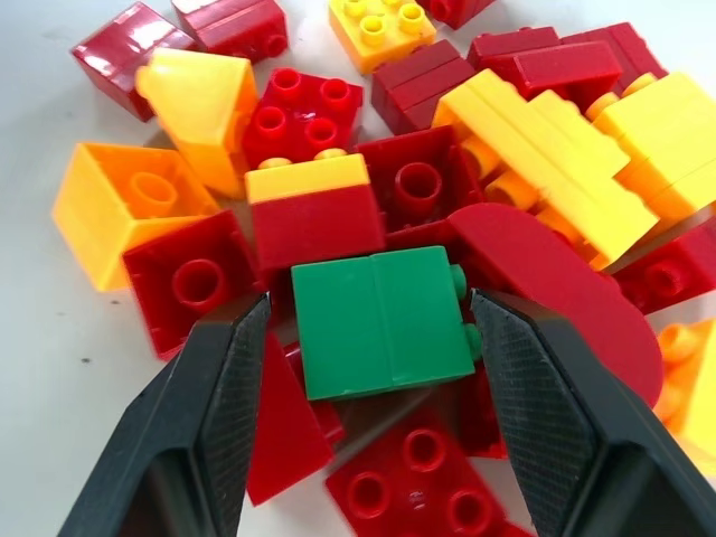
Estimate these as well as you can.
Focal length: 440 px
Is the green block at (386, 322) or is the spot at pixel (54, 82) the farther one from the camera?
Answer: the spot at pixel (54, 82)
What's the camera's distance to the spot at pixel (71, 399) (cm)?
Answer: 11.3 cm
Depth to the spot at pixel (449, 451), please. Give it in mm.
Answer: 101 mm
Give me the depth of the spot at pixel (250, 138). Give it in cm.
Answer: 12.6 cm
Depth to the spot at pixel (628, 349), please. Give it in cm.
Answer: 9.0 cm
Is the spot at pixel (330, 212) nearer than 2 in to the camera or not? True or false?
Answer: false
